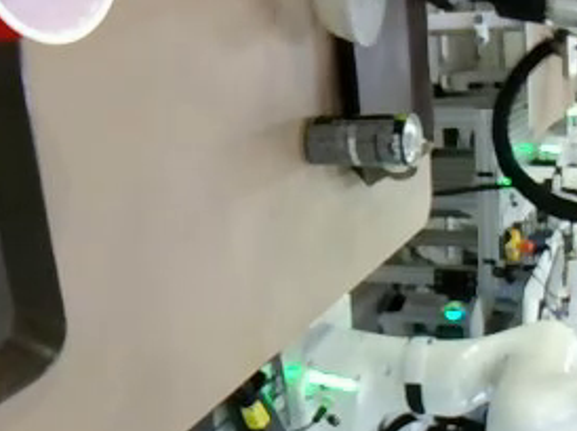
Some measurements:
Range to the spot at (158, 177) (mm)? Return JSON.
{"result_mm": 646}

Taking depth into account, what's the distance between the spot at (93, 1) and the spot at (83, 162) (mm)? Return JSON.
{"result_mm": 211}

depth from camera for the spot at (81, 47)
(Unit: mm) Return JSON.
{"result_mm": 541}

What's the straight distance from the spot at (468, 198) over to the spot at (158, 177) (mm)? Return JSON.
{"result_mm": 2414}

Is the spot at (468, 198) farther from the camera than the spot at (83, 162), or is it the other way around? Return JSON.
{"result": "spot at (468, 198)"}

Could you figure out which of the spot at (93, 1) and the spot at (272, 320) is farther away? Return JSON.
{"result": "spot at (272, 320)"}

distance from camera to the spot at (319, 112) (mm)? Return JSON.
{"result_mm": 936}

